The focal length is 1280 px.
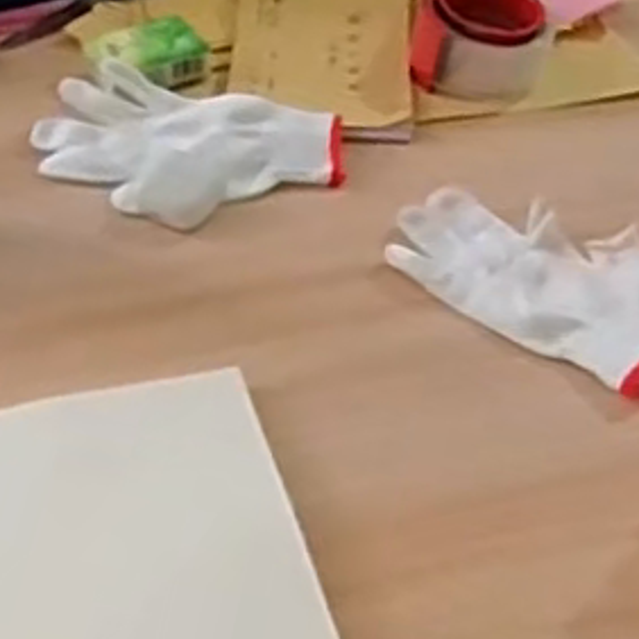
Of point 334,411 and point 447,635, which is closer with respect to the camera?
point 447,635

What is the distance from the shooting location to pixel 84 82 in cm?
85.6

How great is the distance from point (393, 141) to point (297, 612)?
0.377 meters

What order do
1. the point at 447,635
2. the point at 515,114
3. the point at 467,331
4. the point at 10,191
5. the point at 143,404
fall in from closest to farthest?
the point at 447,635 → the point at 143,404 → the point at 467,331 → the point at 10,191 → the point at 515,114

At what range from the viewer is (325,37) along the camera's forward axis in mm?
927

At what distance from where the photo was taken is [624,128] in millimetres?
859

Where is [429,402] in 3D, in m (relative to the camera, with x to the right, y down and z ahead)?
(0.056, 0.042, 0.658)

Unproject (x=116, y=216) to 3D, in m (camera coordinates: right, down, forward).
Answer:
(-0.121, -0.062, 0.776)

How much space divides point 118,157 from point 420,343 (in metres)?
0.244

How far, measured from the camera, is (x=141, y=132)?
83.5cm

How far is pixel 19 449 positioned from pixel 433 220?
290 mm

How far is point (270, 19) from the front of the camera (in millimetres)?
937

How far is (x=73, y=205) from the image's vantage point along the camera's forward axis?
784 millimetres

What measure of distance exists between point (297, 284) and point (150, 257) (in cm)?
8.8

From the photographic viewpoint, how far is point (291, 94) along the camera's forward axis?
2.927ft

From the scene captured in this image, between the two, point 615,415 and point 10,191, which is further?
point 10,191

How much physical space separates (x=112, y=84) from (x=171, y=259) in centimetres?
17.9

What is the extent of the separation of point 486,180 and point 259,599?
34.7 cm

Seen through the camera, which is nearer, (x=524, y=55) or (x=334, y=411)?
(x=334, y=411)

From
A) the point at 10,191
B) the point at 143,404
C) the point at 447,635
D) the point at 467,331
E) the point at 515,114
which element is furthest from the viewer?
the point at 515,114

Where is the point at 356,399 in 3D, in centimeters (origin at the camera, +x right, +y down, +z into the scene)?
(1.9, 4.1, 66.3)

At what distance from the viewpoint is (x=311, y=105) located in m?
0.883

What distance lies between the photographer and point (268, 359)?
0.699 m
